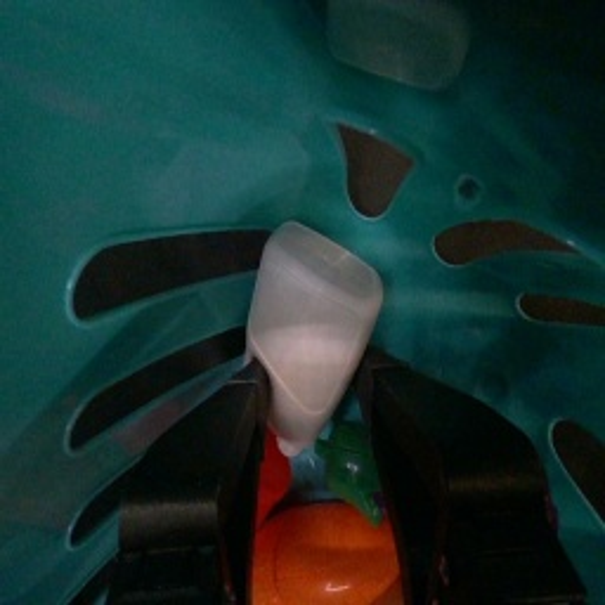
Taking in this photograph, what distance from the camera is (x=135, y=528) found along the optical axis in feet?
0.226

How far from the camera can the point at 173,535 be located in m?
0.069
